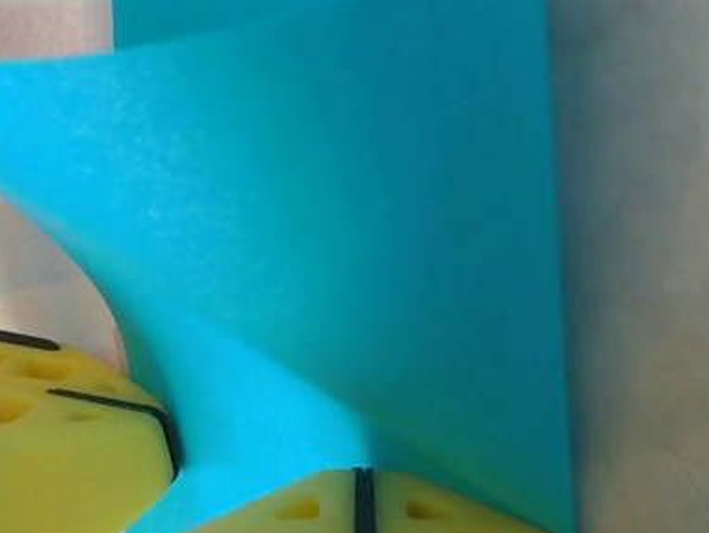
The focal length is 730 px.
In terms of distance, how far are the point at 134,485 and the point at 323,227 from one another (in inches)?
3.11

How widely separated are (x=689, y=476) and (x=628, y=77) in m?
0.034

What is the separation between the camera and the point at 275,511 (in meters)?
0.080

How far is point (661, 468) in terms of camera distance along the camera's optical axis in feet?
0.212

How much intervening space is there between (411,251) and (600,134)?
22 millimetres

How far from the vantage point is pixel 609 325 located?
65 millimetres

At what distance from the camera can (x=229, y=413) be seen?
0.119m

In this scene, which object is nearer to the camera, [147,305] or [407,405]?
[407,405]

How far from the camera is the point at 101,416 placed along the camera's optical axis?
0.130 m

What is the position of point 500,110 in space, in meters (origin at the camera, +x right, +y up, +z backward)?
(0.013, 0.014, -0.063)

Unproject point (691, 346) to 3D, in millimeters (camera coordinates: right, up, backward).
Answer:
(28, -6, -60)

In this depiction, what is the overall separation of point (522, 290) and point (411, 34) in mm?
25

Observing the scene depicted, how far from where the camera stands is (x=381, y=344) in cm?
8.1

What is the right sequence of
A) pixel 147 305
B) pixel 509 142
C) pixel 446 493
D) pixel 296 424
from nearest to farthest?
pixel 509 142 → pixel 446 493 → pixel 296 424 → pixel 147 305

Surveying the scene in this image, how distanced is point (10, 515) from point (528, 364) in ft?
0.301

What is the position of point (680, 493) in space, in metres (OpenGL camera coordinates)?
(0.028, -0.020, -0.064)

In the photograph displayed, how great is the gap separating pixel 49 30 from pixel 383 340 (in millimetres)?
103

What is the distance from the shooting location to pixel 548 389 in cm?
6.9

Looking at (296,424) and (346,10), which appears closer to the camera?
(346,10)

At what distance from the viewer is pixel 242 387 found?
0.114m

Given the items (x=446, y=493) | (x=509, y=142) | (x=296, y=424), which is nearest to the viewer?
(x=509, y=142)

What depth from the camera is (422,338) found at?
0.077m
